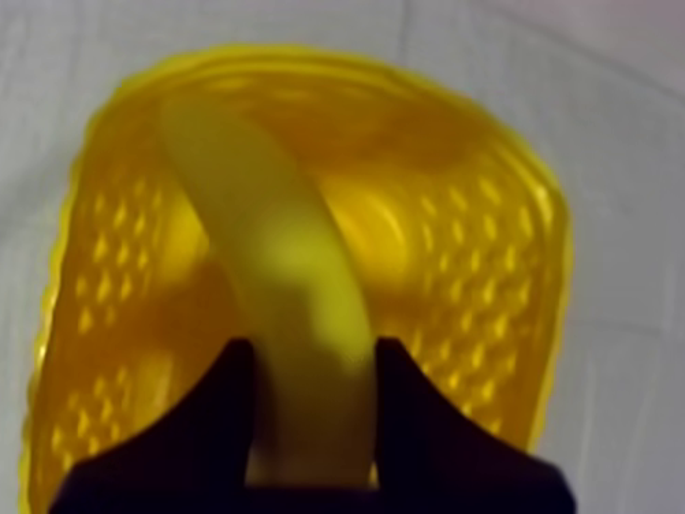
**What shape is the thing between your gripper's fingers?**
Long and gently curved

**Tell me how far it is between the yellow basket @ [502, 248] and the surface at [177, 295]. A rough figure will do.**
15 cm.

**the surface at [639, 52] or the surface at [177, 295] nearer to camera**
The surface at [177, 295].

**More than 20 cm between the camera and the surface at [658, 223]? (Y/N)**
Y.

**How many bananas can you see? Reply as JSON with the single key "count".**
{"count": 1}

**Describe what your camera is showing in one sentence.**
A yellow banana is between two dark gripper fingers, above a shiny yellow basket with textured sides on a pale grey surface.

**From this vantage point, how far off is the yellow basket @ [502, 248]? A rough figure will do.**
22 cm.

